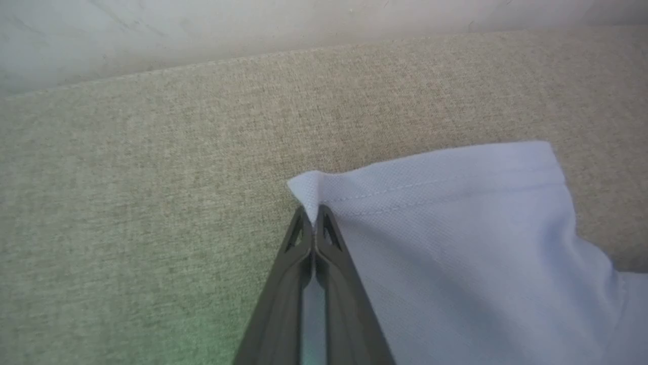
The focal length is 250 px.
Tell me the distance from the viewpoint to point x=366, y=144. Answer in millimetres. Tell me briefly.
Close to 127 millimeters.
Tell me the distance from the viewpoint to point x=276, y=206. Answer in millimetres. Tell me briefly.
Close to 111 millimeters.
Tell me the distance from the viewpoint to point x=315, y=14. Answer in millimetres. Tell me briefly.
Close to 239 millimeters.
